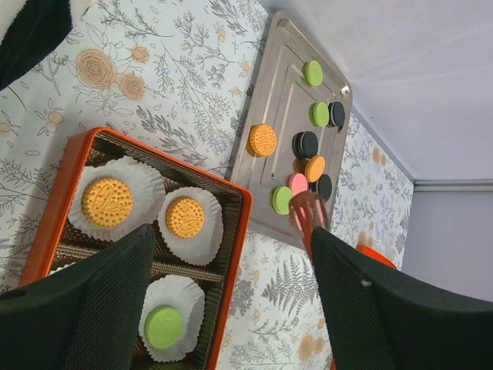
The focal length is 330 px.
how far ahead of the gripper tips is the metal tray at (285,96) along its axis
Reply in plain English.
Something like 37.8 centimeters.
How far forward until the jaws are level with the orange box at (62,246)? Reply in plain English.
Still 5.4 centimeters.
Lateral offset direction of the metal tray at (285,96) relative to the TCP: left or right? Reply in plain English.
Easy: right.
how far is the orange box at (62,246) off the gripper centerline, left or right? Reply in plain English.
Close to 14.0 centimeters to the left.
